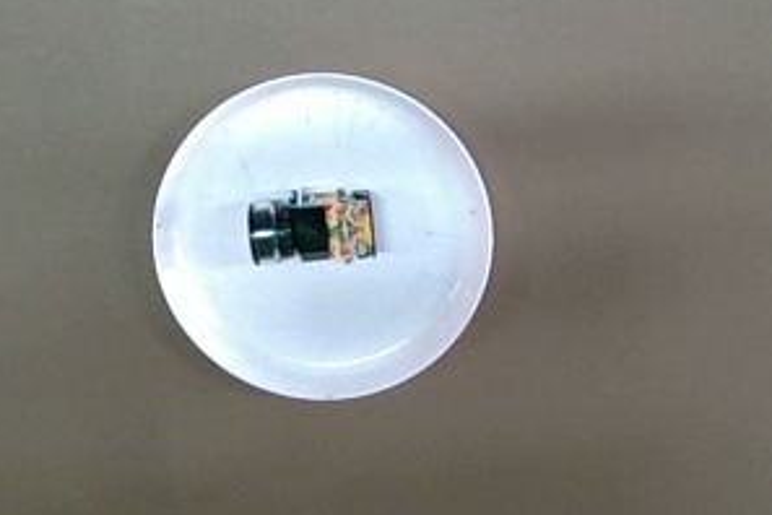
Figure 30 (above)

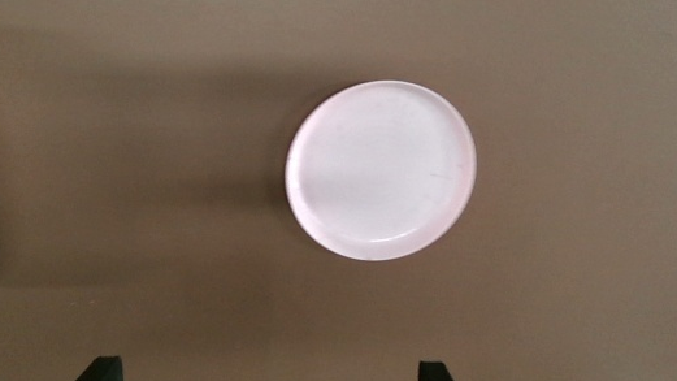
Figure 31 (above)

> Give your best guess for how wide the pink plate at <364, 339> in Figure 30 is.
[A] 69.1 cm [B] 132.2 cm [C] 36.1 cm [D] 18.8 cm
D
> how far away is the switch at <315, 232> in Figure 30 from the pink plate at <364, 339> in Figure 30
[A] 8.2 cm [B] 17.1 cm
A
